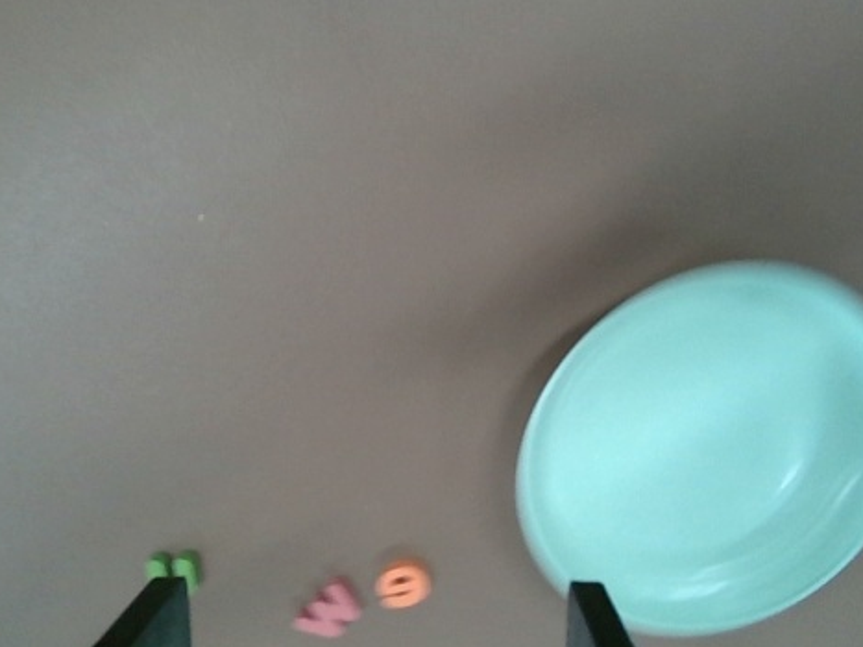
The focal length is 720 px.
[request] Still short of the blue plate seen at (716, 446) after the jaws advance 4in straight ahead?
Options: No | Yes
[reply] Yes
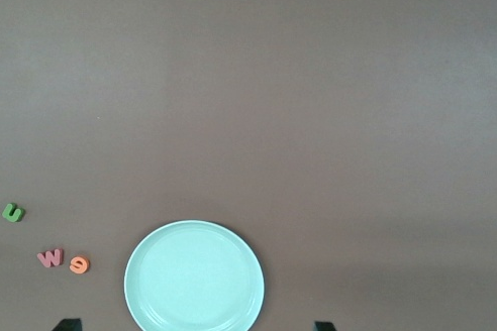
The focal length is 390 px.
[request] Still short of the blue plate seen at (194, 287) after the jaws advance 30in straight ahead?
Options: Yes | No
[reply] No
